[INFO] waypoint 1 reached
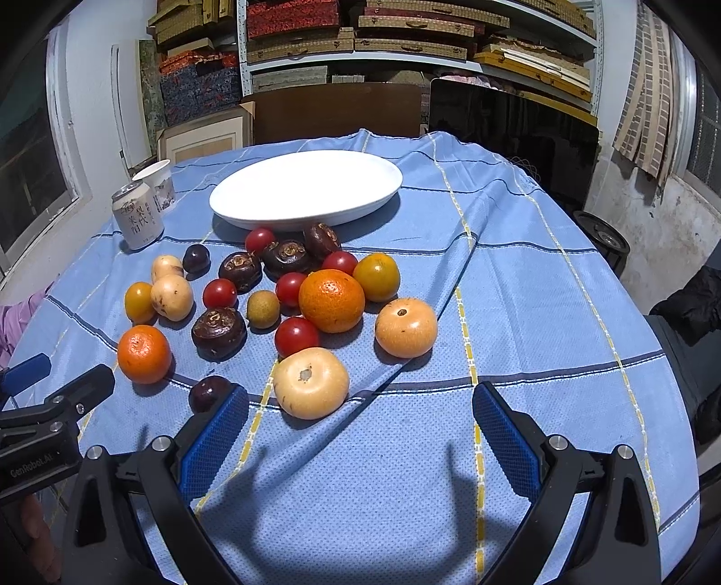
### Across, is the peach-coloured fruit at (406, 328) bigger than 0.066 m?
Nope.

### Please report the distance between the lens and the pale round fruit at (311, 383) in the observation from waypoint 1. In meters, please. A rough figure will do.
0.14 m.

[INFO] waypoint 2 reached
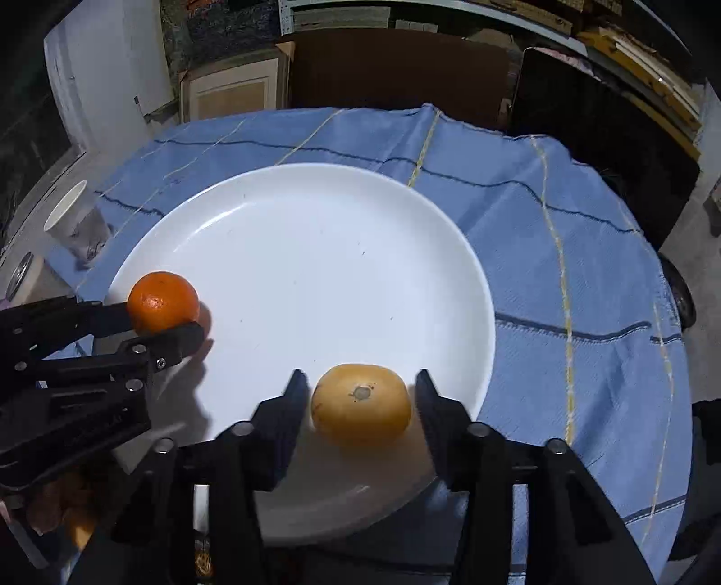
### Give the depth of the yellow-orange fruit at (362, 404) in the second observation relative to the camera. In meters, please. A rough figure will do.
0.10 m.

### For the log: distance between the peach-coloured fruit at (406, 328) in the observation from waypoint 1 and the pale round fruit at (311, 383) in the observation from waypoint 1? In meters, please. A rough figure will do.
0.07 m.

